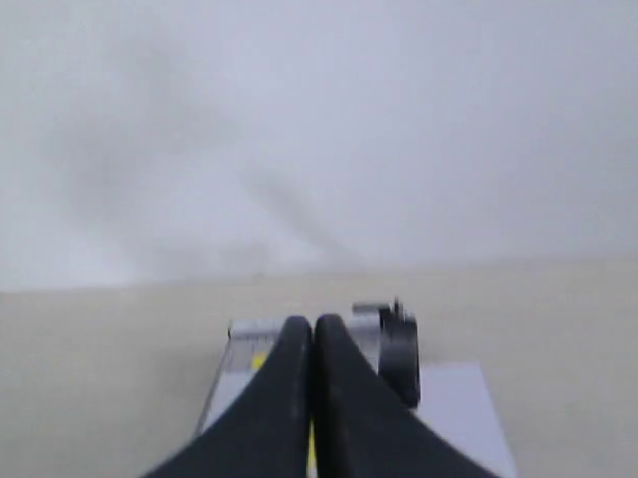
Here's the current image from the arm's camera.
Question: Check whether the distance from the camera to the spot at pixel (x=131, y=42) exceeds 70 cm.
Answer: No

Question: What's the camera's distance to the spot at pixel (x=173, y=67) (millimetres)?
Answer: 552 mm

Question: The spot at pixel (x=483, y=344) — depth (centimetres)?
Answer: 50.3 cm

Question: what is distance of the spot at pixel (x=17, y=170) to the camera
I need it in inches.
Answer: 25.8 in

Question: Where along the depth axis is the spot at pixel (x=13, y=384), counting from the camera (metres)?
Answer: 0.575 m

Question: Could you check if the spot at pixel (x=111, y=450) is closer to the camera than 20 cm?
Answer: No

